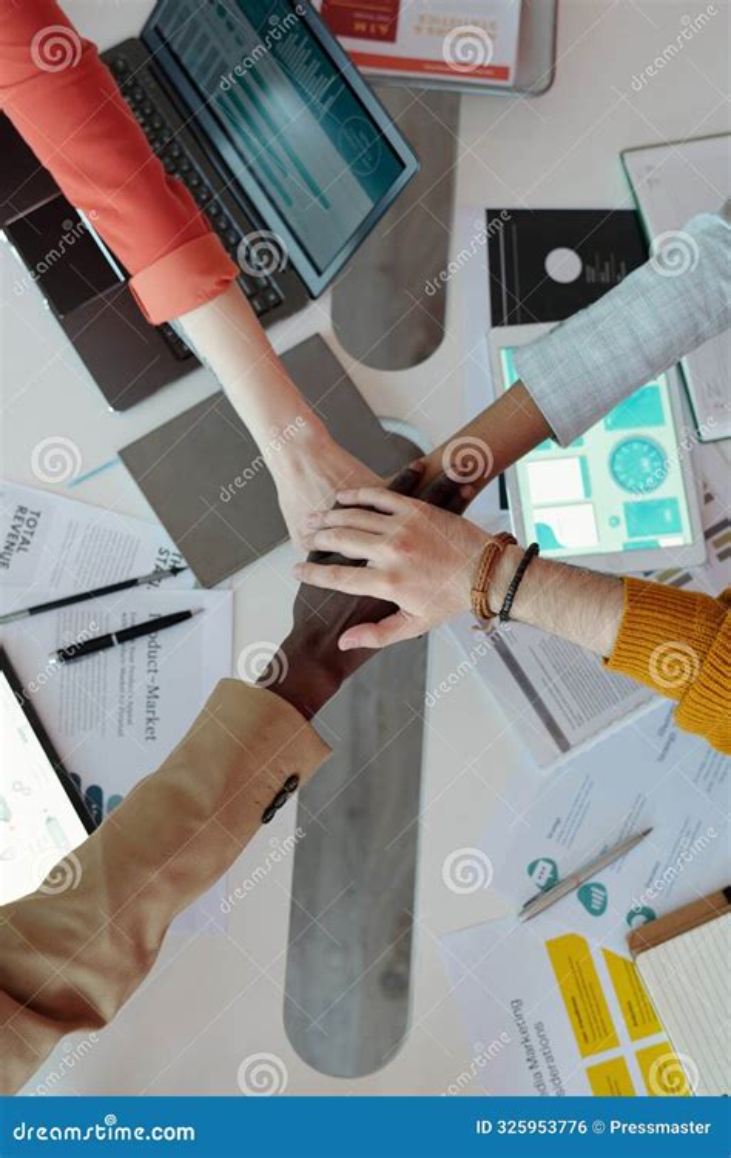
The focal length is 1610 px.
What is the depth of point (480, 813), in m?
1.420
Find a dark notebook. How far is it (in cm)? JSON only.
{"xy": [235, 469], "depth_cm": 142.4}
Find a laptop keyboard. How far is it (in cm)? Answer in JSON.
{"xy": [195, 182], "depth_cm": 144.7}
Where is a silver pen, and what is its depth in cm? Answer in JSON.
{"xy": [579, 876], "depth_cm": 140.4}
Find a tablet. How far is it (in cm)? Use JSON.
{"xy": [608, 480], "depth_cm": 142.8}
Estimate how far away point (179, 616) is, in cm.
141.0
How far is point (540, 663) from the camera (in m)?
1.429
